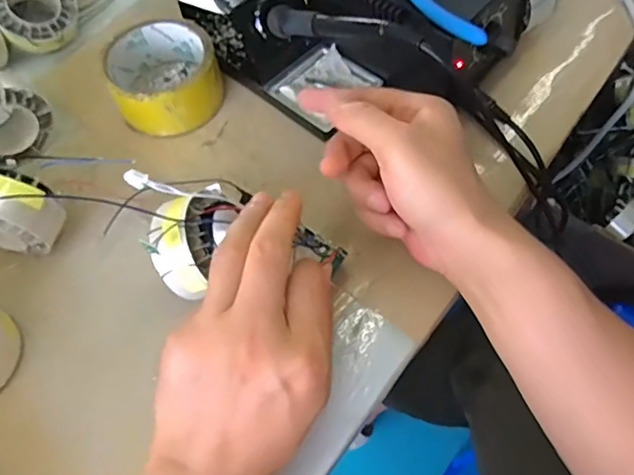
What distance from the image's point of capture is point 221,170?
1.415 feet

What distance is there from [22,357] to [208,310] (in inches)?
6.95

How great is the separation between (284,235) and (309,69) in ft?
0.698

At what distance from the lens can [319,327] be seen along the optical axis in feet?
0.924

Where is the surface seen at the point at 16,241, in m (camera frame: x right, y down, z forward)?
(-0.194, 0.002, 0.378)

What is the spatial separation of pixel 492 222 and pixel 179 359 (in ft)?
0.596

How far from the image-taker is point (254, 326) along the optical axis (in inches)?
10.61

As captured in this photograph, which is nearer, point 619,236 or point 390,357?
point 390,357

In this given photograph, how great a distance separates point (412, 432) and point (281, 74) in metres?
0.780

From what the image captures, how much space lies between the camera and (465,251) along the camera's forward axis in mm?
315

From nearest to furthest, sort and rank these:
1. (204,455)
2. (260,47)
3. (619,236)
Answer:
(204,455) → (260,47) → (619,236)

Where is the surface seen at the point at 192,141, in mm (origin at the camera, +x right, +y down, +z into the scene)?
(-98, -78, 447)

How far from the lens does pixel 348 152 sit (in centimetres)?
34.3

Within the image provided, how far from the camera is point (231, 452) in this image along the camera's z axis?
280mm

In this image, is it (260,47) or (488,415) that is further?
(488,415)

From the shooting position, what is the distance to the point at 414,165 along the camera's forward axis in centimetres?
29.7

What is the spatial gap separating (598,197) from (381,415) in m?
0.541

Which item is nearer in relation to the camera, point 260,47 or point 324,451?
point 324,451

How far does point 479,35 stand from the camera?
0.342 meters

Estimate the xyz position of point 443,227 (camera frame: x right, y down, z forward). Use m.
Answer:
(0.073, -0.006, 0.311)

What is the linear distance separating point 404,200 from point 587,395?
0.162 meters

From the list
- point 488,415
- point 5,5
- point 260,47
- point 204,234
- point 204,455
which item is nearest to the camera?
point 204,455

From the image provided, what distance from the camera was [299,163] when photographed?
0.425m
